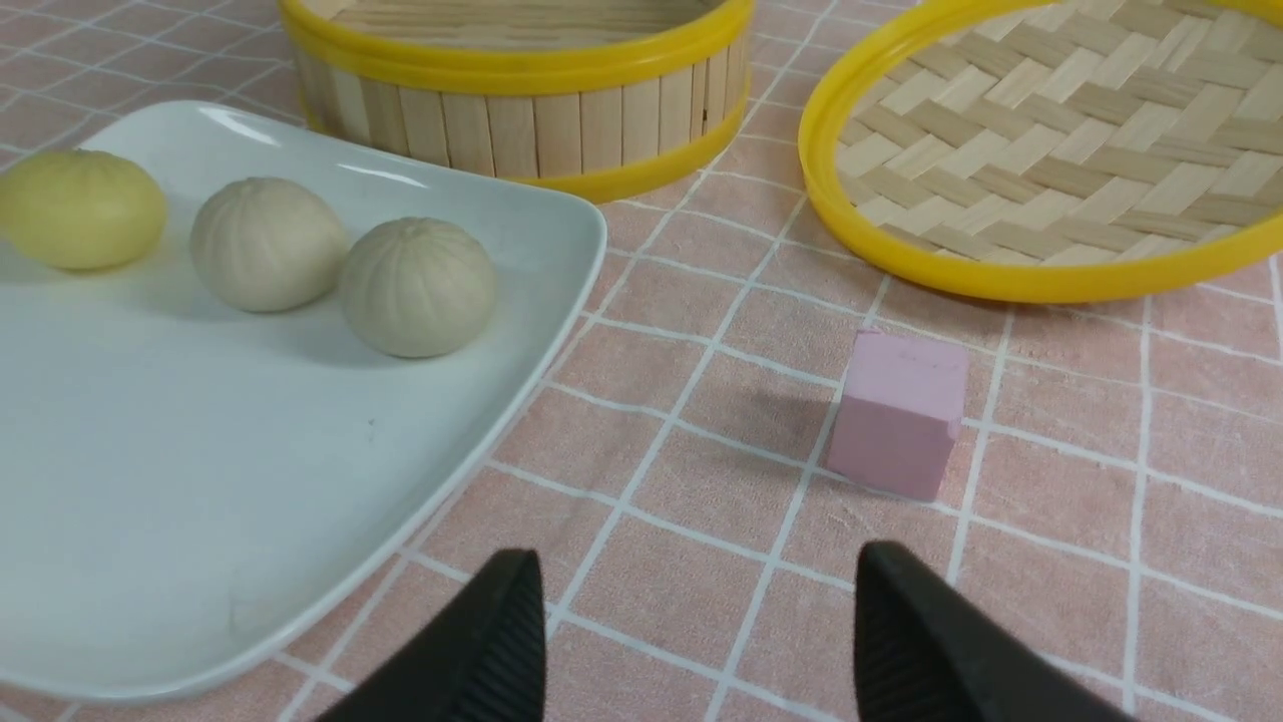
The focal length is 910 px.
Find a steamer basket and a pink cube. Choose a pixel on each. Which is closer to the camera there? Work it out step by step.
Steamer basket: at (576, 96), depth ≈ 37.0 cm
Pink cube: at (897, 424), depth ≈ 26.8 cm
Depths: 26.8 < 37.0
Closer: pink cube
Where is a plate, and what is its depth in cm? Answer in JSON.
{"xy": [238, 452], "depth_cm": 28.6}
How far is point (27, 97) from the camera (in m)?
0.459
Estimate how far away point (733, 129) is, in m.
0.446
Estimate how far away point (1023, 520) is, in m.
0.278
